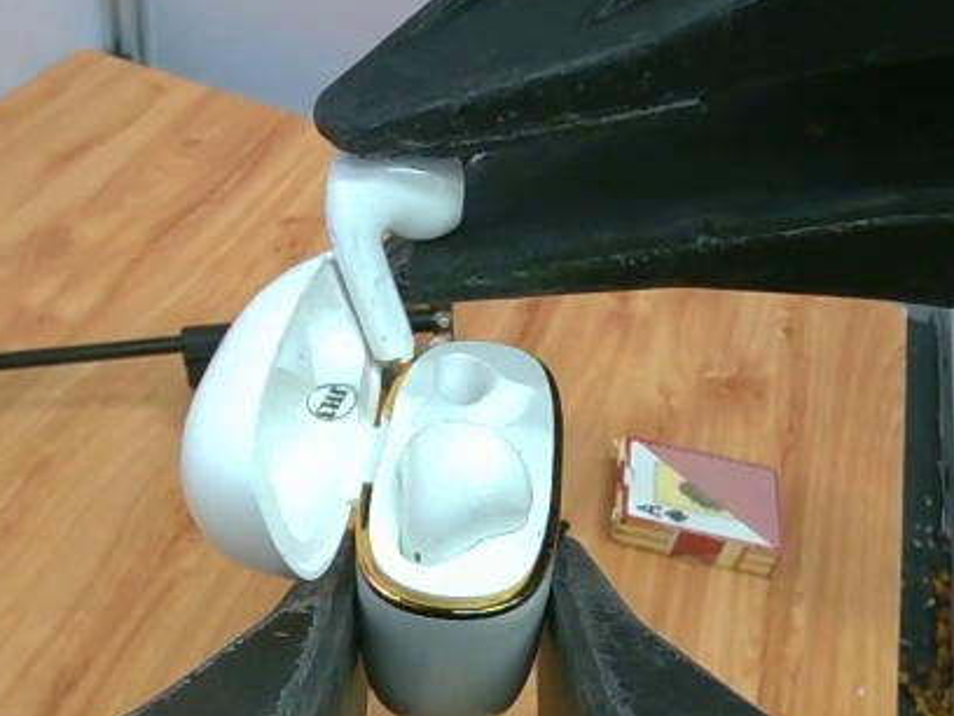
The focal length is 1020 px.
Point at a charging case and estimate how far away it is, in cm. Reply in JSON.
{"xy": [396, 457], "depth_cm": 11.8}
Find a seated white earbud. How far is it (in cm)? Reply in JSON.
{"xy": [459, 471], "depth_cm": 11.1}
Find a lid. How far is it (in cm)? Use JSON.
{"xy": [286, 398], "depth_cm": 11.1}
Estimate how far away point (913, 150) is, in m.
0.119
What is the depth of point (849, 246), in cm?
12.5
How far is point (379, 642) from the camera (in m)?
0.111
